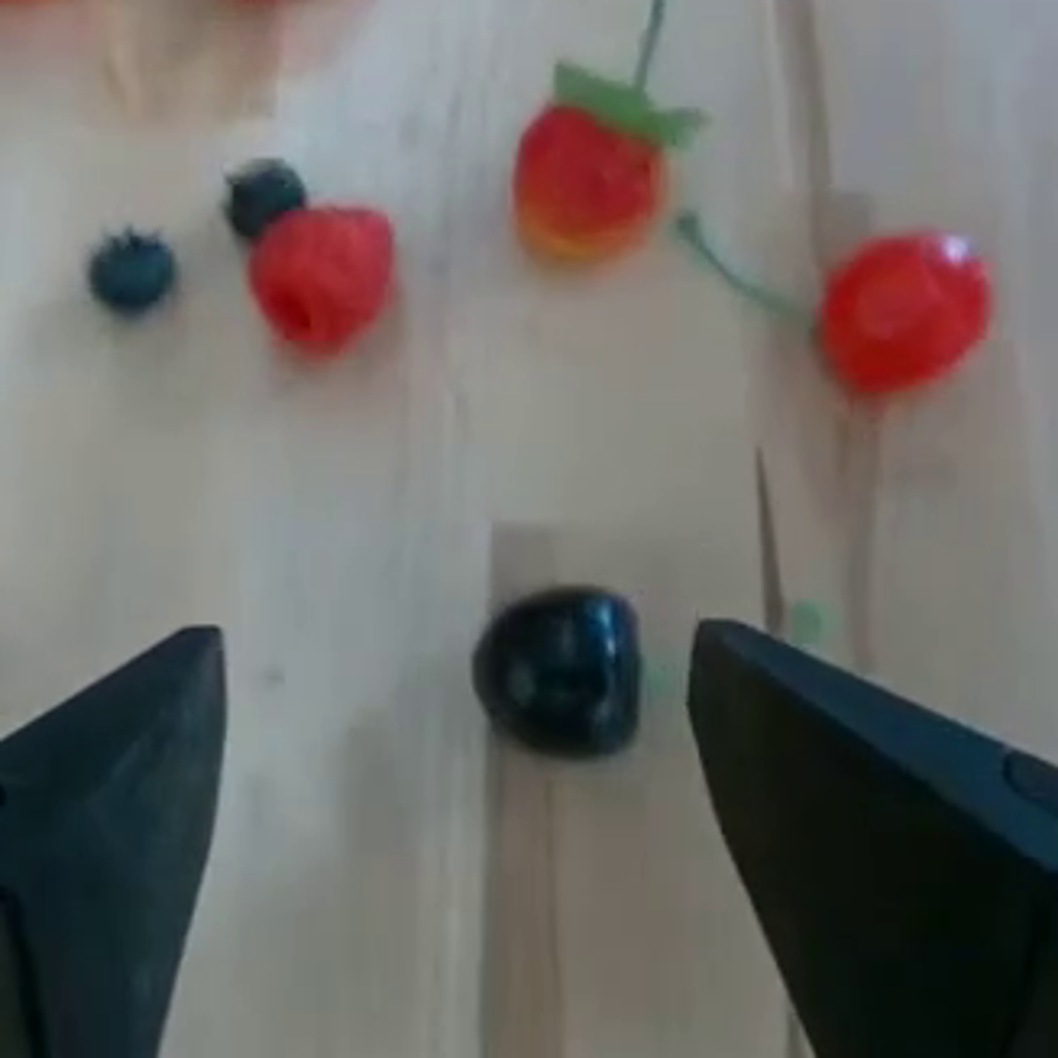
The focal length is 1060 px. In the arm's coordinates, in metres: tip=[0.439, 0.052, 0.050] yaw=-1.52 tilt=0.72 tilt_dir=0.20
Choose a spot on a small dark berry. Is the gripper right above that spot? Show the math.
Small dark berry: pixel (558, 668)
Spot straight below the gripper: (498, 747)
Error right in the picture: about 0.008 m
Error up in the picture: about 0.010 m
Picture right, in the arm's axes = (cos(yaw), sin(yaw)) = (cos(-1.52), sin(-1.52)) = (0.051, -0.999)
Picture up, in the arm's axes = (-sin(yaw), cos(yaw)) = (0.999, 0.051)
Move = error right * picture right + error up * picture up = 0.008 * (0.051, -0.999) + 0.010 * (0.999, 0.051) = (0.010, -0.007) m
Goal = tip + move = (0.439, 0.052) + (0.010, -0.007) = (0.449, 0.045) m
Length of the move = sqrt(0.010^2 + (-0.007)^2) = 0.012 m
Lined up (within 0.02 m)? 0.012 < 0.02, so yes
